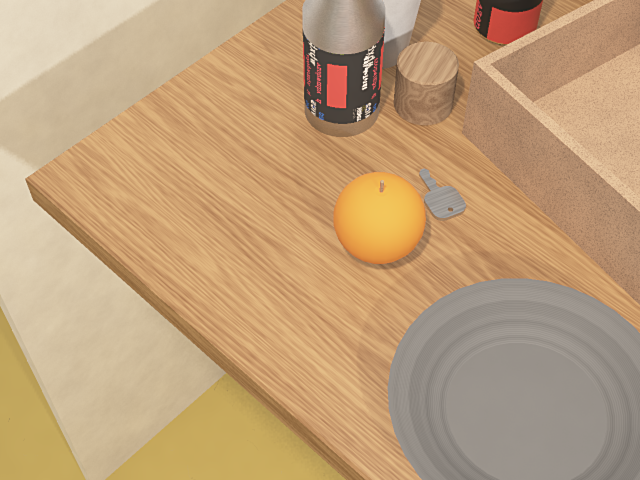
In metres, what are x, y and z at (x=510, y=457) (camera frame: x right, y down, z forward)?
(0.116, 0.132, 0.603)

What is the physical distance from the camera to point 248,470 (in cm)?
150.6

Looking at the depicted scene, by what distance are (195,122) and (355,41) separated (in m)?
0.157

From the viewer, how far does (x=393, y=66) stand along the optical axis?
2.651 ft

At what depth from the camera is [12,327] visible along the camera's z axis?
44.46 inches

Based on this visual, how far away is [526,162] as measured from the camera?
2.321 ft

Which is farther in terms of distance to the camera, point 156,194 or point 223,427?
point 223,427

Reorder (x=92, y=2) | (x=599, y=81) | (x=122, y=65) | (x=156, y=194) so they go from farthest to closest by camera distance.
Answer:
(x=122, y=65) → (x=92, y=2) → (x=599, y=81) → (x=156, y=194)

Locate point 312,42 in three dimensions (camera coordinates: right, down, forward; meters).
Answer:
(-0.005, -0.139, 0.698)

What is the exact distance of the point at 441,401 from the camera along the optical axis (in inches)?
24.55

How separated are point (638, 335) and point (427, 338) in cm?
13.4

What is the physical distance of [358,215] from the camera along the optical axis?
2.141 feet

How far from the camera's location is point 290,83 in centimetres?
79.7

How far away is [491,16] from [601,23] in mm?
89

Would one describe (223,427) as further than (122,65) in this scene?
Yes

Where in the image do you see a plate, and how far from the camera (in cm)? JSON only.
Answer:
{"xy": [518, 386], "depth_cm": 63.1}

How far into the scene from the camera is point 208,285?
0.682 meters

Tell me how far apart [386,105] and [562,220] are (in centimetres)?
17.1
